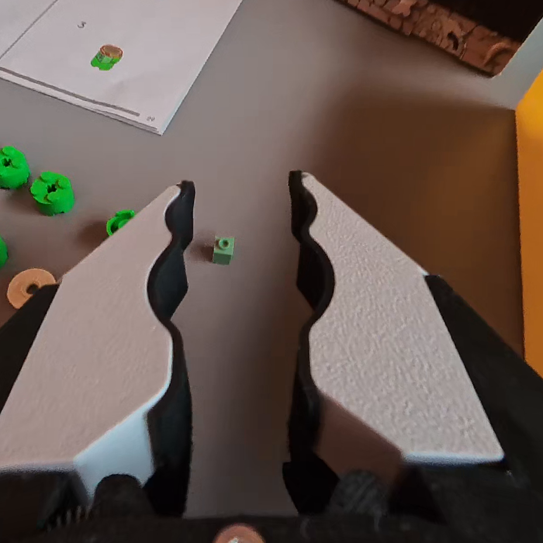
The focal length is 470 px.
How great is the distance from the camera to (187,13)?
27.1 centimetres

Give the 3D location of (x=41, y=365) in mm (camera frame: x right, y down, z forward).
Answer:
(-38, 15, 77)

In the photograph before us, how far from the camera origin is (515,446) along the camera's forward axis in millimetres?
69

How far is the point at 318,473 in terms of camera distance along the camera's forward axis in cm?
17.6

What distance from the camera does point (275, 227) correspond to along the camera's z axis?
8.58 inches

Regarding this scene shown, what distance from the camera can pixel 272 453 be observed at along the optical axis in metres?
0.176

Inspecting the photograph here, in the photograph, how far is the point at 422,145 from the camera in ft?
0.854

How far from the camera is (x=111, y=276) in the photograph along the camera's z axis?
0.095 meters

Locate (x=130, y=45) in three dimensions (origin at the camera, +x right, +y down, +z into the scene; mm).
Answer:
(-80, -129, 249)

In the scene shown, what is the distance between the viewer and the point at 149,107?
23.2 centimetres

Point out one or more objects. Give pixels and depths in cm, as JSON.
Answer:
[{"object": "small dull-green cube", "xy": [222, 249], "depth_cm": 19.6}]

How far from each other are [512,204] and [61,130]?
0.769 feet
